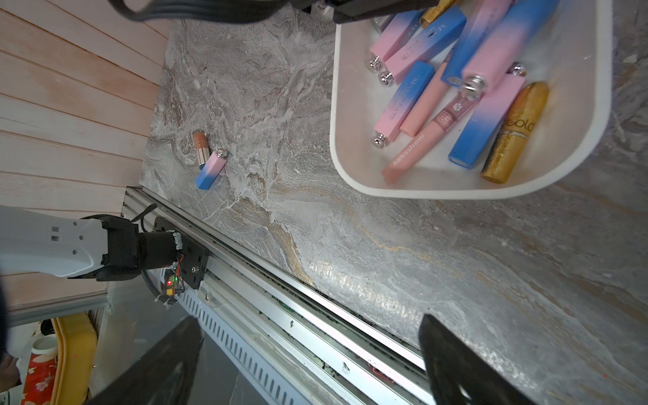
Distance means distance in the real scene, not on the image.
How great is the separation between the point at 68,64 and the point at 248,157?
19.50 inches

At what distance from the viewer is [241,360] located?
1.092 ft

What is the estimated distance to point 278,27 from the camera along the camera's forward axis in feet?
1.18

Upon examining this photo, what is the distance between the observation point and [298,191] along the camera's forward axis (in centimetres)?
30.8

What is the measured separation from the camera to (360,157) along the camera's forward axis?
244mm

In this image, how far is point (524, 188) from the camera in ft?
0.44

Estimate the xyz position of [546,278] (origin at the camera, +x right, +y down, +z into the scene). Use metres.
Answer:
(0.178, 0.056, 0.172)

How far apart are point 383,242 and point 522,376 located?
138mm

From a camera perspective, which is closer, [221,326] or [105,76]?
[221,326]

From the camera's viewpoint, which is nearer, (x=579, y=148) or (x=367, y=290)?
(x=579, y=148)

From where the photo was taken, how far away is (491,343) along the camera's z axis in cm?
18.6

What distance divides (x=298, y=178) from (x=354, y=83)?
12.9cm

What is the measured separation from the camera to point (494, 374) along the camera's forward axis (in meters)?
0.06

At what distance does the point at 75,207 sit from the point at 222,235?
1.518ft

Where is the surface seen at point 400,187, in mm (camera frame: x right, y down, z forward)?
(89, -12, 230)

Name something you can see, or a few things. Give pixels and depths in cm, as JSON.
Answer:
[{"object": "gloss tube", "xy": [416, 149], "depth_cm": 21.7}, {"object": "gold lipstick", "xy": [515, 133], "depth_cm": 17.5}]

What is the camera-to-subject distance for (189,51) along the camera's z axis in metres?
0.51

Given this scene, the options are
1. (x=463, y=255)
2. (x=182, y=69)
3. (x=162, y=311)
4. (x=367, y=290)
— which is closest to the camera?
(x=463, y=255)
